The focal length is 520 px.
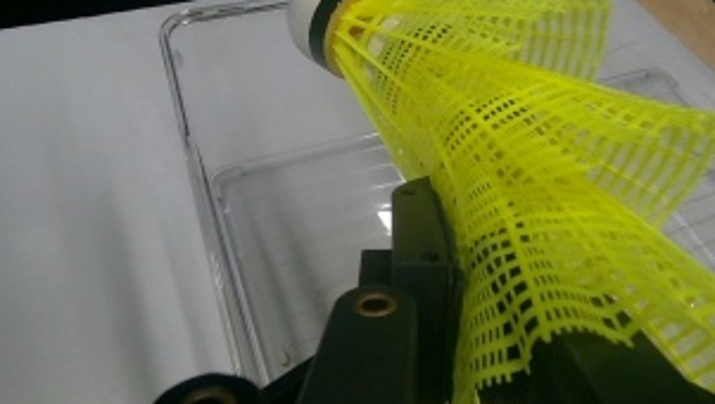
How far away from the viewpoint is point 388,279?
0.269 feet

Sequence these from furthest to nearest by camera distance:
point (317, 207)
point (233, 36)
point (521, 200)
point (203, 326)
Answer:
point (233, 36)
point (317, 207)
point (203, 326)
point (521, 200)

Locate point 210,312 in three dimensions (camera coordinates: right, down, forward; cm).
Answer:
(-5.1, 3.9, 18.7)

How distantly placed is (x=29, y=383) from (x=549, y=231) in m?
0.169

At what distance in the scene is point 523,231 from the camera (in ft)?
0.250

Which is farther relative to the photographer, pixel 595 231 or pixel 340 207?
pixel 340 207

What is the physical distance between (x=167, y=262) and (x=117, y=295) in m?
0.019

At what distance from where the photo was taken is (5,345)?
0.579 ft

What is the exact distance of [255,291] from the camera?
192 mm

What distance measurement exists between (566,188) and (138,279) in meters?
0.160

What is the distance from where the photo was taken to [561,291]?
70 mm

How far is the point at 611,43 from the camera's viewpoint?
29.1 cm

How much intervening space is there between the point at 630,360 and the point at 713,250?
7.71 inches

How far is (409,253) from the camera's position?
79 millimetres

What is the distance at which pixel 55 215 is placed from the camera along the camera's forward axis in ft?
0.670

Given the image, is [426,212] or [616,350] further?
[426,212]

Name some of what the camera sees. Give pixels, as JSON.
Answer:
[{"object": "yellow shuttlecock", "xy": [542, 141]}, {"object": "clear plastic bin", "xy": [198, 212]}]

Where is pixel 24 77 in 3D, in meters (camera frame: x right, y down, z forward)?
(-0.147, -0.056, 0.241)
